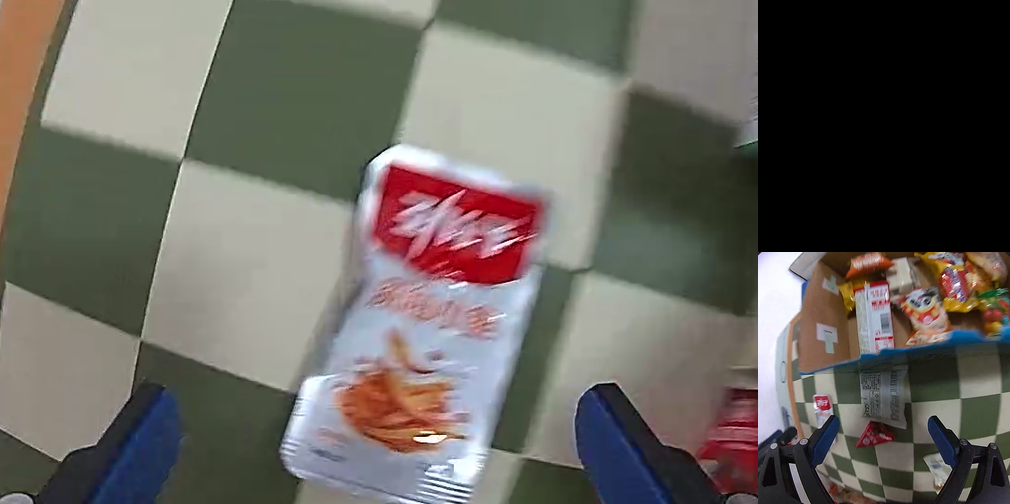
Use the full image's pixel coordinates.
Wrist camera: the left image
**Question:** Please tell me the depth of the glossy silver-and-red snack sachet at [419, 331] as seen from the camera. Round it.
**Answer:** 0.20 meters

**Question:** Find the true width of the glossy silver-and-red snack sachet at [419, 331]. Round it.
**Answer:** 0.07 meters

